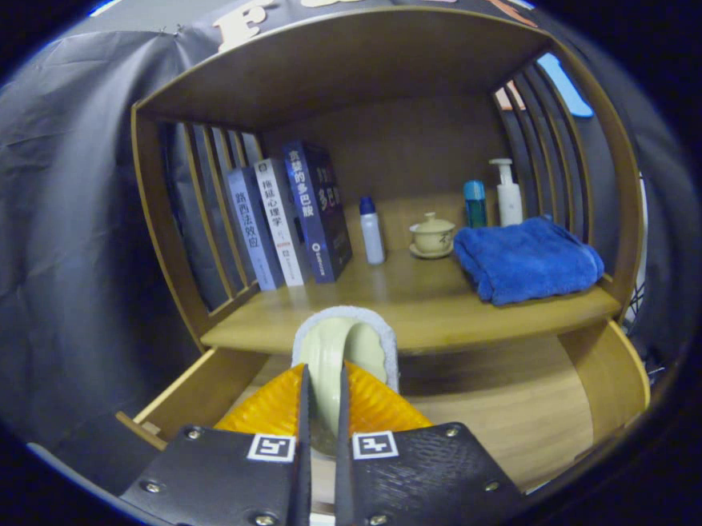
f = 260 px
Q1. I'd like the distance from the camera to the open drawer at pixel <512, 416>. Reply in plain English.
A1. It's 219 mm away.

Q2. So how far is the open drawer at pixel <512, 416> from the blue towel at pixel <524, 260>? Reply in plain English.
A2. The distance is about 216 mm.

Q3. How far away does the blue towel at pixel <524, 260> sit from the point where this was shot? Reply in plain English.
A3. It's roughly 240 mm from the lens.

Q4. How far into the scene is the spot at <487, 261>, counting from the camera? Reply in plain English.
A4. Roughly 263 mm from the viewpoint.

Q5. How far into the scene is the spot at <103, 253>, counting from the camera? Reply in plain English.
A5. Roughly 365 mm.

